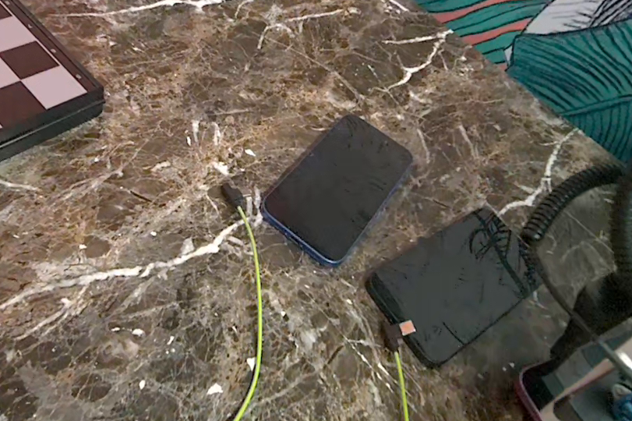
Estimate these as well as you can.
Going straight from the loose dark plug at (231, 194) to the pale-tipped plug at (404, 330) covers 14.6 cm.
Going straight from the blue-rimmed black smartphone at (336, 187) to the black-cased smartphone at (457, 285) covers 11.1 cm.
To grasp the blue-rimmed black smartphone at (336, 187), the gripper must open about 7.3 cm.
